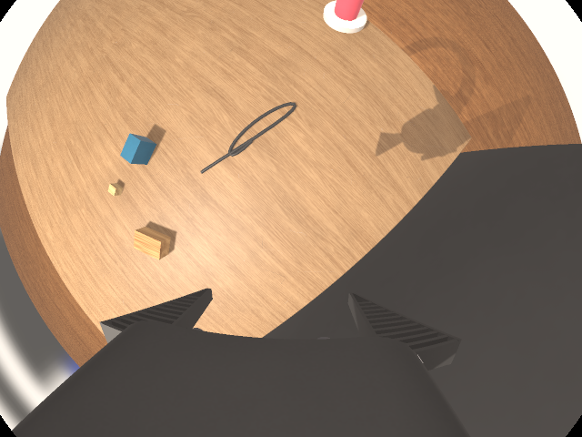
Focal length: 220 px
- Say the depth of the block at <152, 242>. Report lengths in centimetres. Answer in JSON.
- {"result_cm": 36.3}
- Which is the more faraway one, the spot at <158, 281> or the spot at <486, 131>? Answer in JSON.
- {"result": "spot at <486, 131>"}
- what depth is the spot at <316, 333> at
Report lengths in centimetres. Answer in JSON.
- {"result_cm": 38.1}
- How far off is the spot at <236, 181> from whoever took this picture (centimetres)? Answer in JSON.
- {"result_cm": 37.7}
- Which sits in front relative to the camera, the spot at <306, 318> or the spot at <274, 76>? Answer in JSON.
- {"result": "spot at <274, 76>"}
